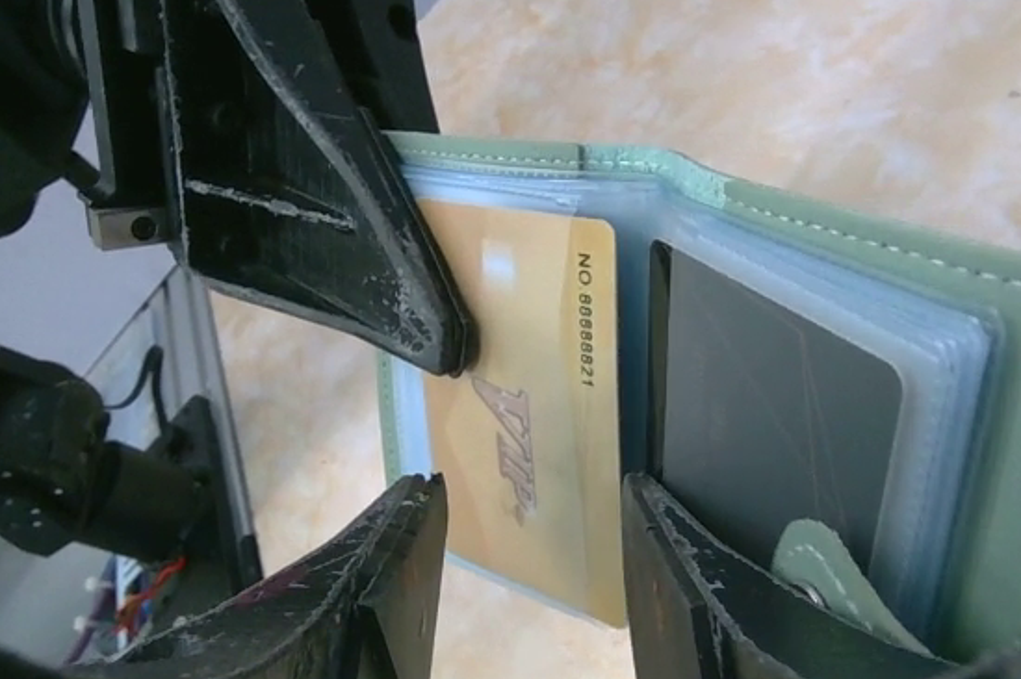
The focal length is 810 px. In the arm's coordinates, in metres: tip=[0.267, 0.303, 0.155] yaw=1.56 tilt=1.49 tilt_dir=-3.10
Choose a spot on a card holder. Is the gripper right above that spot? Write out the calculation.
Card holder: at (1005, 618)
Where the gripper would land: (576, 522)
Offset right in the picture ≈ 0.069 m
Offset up in the picture ≈ -0.037 m
Picture right, in the arm's axes = (cos(yaw), sin(yaw)) = (cos(1.56), sin(1.56)) = (0.011, 1.000)
Picture up, in the arm's axes = (-sin(yaw), cos(yaw)) = (-1.000, 0.011)
Move = offset right · picture right + offset up · picture up = 0.069 · (0.011, 1.000) + (-0.037) · (-1.000, 0.011) = (0.038, 0.069) m
Goal = tip + move = (0.267, 0.303) + (0.038, 0.069) = (0.305, 0.372) m
Length of the move = √(0.038² + 0.069²) = 0.079 m
Lined up (within 0.02 m)? 0.079 ≥ 0.02, so no
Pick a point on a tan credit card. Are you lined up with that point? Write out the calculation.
Tan credit card: at (524, 414)
Where the gripper would land: (576, 522)
Offset right in the picture ≈ -0.002 m
Offset up in the picture ≈ 0.018 m
Picture right, in the arm's axes = (cos(yaw), sin(yaw)) = (cos(1.56), sin(1.56)) = (0.011, 1.000)
Picture up, in the arm's axes = (-sin(yaw), cos(yaw)) = (-1.000, 0.011)
Move = offset right · picture right + offset up · picture up = -0.002 · (0.011, 1.000) + 0.018 · (-1.000, 0.011) = (-0.018, -0.002) m
Goal = tip + move = (0.267, 0.303) + (-0.018, -0.002) = (0.249, 0.301) m
Length of the move = √((-0.018)² + (-0.002)²) = 0.018 m
Lined up (within 0.02 m)? 0.018 < 0.02, so yes
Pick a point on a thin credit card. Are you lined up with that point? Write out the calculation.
Thin credit card: at (776, 399)
Where the gripper would land: (576, 522)
Offset right in the picture ≈ 0.052 m
Offset up in the picture ≈ -0.006 m (measured parallel to the ground, though from here the point appears above the landing spot)
Picture right, in the arm's axes = (cos(yaw), sin(yaw)) = (cos(1.56), sin(1.56)) = (0.011, 1.000)
Picture up, in the arm's axes = (-sin(yaw), cos(yaw)) = (-1.000, 0.011)
Move = offset right · picture right + offset up · picture up = 0.052 · (0.011, 1.000) + (-0.006) · (-1.000, 0.011) = (0.007, 0.052) m
Goal = tip + move = (0.267, 0.303) + (0.007, 0.052) = (0.274, 0.355) m
Length of the move = √(0.007² + 0.052²) = 0.052 m
Lined up (within 0.02 m)? 0.052 ≥ 0.02, so no
